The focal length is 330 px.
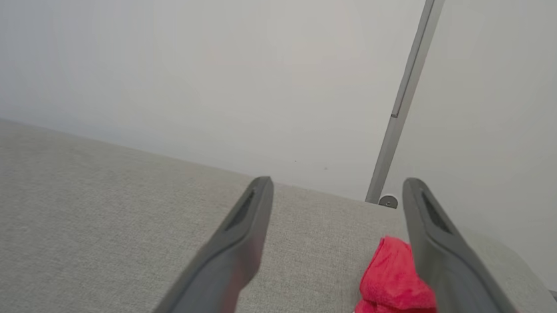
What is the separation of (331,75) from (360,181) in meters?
0.213

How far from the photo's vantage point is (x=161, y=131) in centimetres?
64.0

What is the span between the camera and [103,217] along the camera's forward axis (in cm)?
35.7

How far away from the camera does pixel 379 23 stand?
1.665 ft

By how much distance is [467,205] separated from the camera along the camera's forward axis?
61.7 cm

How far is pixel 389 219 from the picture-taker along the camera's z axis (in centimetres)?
41.8

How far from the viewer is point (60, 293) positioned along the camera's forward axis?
27.9 cm

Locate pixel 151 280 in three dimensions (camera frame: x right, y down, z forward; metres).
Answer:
(-0.102, 0.101, 0.297)

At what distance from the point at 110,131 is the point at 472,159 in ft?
2.215

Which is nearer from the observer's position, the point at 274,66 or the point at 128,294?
the point at 128,294

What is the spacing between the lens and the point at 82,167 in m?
0.439

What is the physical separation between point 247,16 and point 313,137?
23.5cm

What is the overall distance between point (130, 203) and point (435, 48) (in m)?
0.496

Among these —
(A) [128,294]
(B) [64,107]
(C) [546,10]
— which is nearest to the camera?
(A) [128,294]

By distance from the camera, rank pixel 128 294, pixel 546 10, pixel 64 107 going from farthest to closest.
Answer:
1. pixel 64 107
2. pixel 546 10
3. pixel 128 294

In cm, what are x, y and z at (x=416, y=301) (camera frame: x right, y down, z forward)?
(10.0, 10.6, 23.5)

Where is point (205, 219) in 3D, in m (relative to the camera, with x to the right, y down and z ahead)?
(-0.075, 0.066, 0.372)

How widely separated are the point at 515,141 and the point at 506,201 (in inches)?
5.14

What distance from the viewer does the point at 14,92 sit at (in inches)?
25.60

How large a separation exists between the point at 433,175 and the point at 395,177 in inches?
2.88

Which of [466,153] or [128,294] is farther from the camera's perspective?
[466,153]

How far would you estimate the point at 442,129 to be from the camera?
22.35 inches
